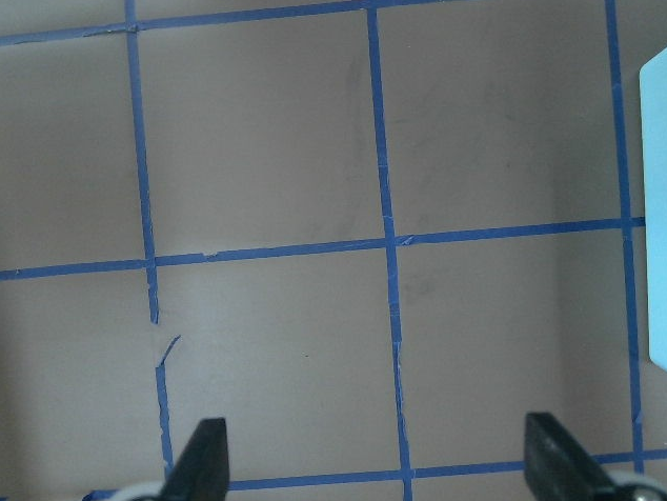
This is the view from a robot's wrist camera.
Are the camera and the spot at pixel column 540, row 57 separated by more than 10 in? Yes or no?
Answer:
Yes
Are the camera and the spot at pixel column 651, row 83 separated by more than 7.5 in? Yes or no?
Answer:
Yes
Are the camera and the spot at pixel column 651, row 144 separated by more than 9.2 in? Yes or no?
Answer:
Yes
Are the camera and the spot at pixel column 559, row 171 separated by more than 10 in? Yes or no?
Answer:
Yes
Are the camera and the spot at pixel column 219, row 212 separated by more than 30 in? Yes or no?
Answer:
No
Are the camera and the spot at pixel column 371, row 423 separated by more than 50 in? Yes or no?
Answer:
No
